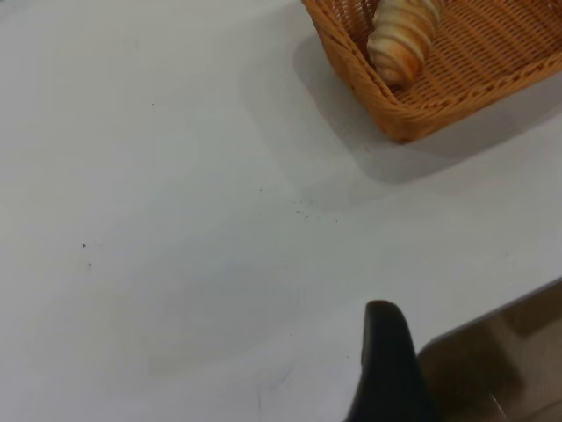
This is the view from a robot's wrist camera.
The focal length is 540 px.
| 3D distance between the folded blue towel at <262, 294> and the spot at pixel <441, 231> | not in the image |
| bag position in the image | not in the image |
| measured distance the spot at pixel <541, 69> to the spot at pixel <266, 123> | 245 mm |
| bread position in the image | <399, 40> |
